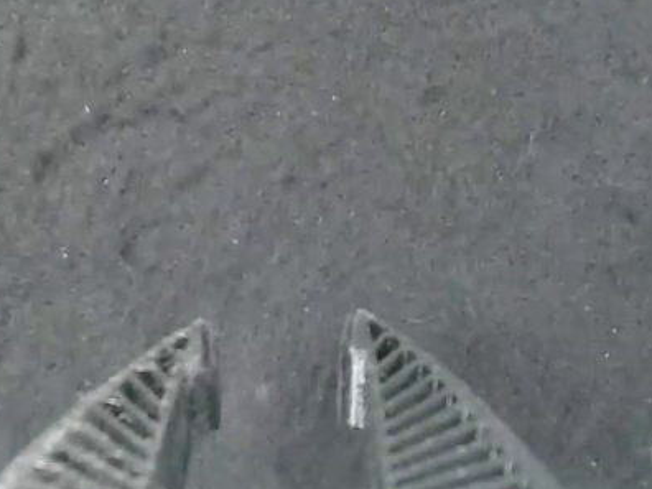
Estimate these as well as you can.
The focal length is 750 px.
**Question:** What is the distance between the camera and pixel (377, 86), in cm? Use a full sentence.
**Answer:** The range from the camera to pixel (377, 86) is 18.7cm.

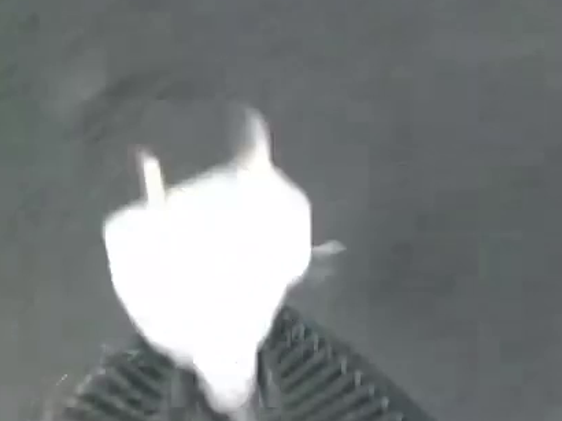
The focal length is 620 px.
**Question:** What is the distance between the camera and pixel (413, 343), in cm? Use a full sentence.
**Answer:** The range from the camera to pixel (413, 343) is 23.2cm.

